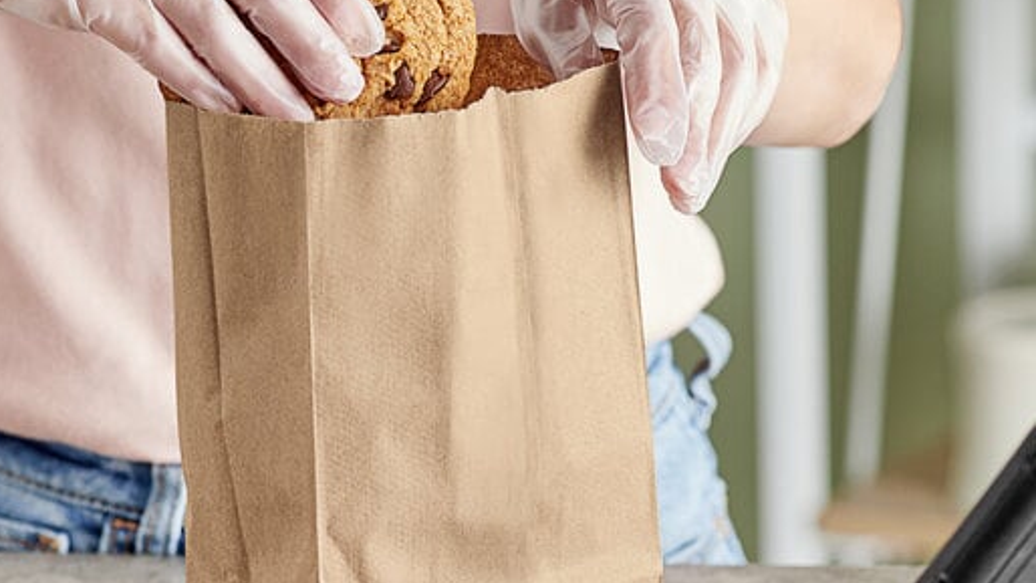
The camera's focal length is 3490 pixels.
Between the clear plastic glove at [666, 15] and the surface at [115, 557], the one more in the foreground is the clear plastic glove at [666, 15].
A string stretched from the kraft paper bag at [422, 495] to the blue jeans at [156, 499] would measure 0.4 m.
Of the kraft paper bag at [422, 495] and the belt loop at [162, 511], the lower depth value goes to the kraft paper bag.
